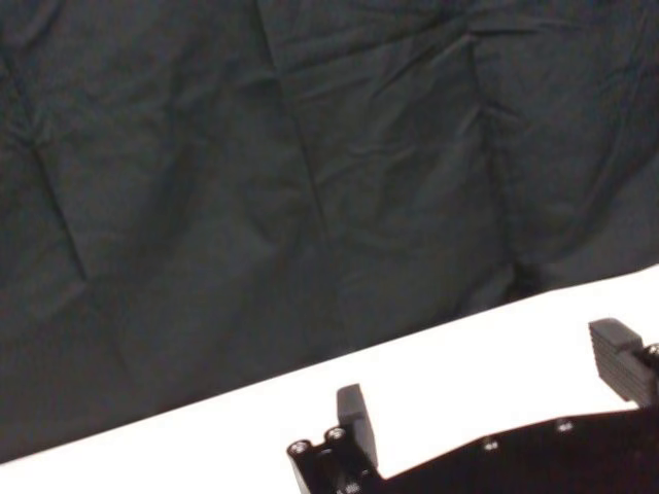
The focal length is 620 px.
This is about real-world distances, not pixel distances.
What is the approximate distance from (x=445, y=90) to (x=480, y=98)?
3.6cm

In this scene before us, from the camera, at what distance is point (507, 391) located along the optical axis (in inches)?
17.31

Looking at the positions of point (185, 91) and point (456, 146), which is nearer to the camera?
point (185, 91)

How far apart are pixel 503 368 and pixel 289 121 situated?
0.261 metres

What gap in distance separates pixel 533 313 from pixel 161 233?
0.336 meters

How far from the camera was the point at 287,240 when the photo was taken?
0.546 m

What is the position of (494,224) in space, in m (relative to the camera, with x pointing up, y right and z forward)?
(0.032, 0.151, 0.592)

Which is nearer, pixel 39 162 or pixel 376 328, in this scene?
pixel 39 162

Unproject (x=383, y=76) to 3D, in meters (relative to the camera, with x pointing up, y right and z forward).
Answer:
(0.152, 0.039, 0.519)

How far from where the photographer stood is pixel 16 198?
50.5 cm

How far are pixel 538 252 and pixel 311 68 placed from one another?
0.278 m

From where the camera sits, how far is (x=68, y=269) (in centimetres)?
52.5

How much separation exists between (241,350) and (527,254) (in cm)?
28.9

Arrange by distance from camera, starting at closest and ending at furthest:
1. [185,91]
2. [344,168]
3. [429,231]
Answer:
[185,91] → [344,168] → [429,231]

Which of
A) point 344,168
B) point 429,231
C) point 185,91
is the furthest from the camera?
point 429,231

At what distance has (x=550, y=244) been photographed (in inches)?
23.35

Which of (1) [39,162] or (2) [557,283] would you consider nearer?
(1) [39,162]

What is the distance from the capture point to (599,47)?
53.2 cm

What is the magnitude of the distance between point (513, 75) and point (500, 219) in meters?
0.132

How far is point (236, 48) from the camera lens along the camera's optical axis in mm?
491

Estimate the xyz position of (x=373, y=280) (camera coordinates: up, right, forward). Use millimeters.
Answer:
(-21, 34, 572)

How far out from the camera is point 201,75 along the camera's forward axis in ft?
1.623

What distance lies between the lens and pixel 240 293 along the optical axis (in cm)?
55.5
